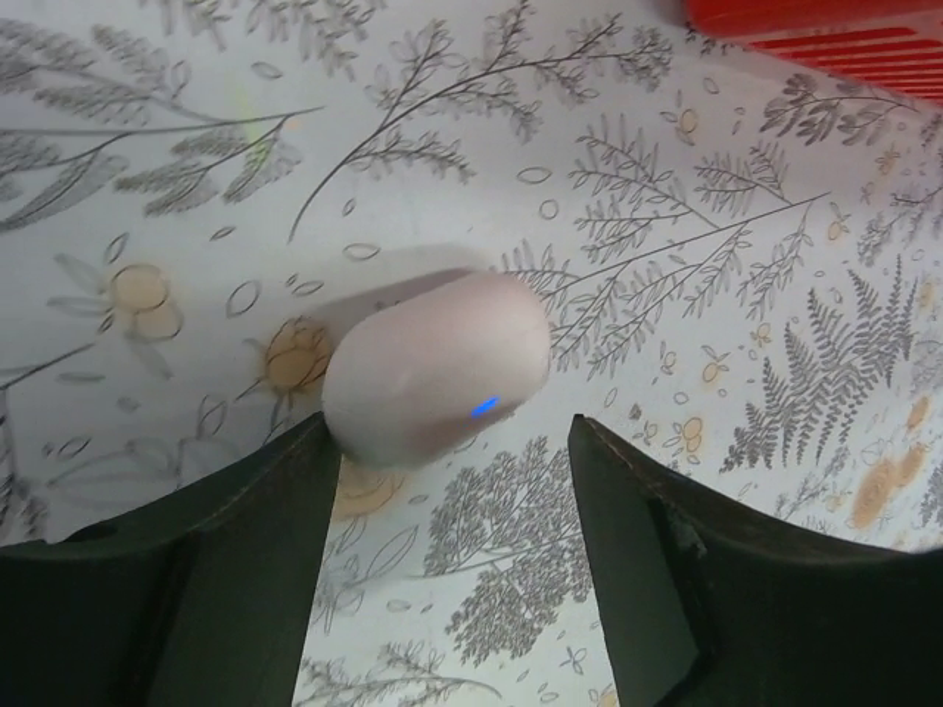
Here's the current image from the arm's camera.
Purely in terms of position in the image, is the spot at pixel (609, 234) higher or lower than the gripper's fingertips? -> Higher
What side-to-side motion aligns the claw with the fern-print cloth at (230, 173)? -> Left 49 millimeters
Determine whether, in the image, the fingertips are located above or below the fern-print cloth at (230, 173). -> Below
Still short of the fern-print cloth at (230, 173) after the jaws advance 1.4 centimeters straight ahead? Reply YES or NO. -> YES
